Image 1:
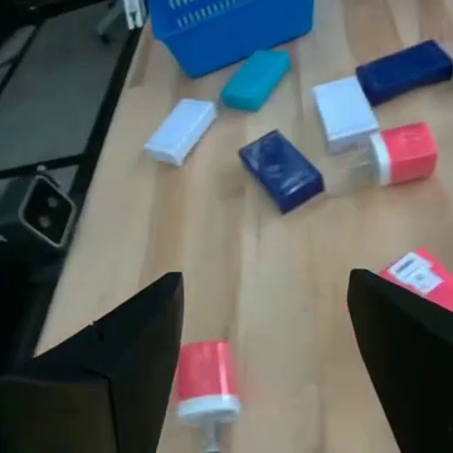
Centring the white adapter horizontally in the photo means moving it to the left.
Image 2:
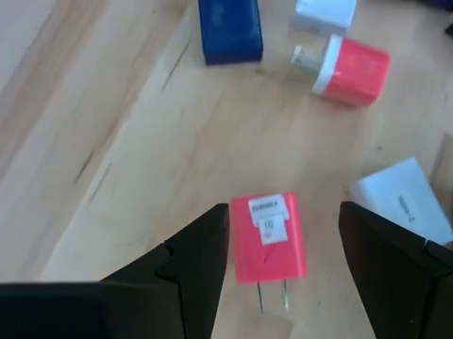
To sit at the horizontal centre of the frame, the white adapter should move left.
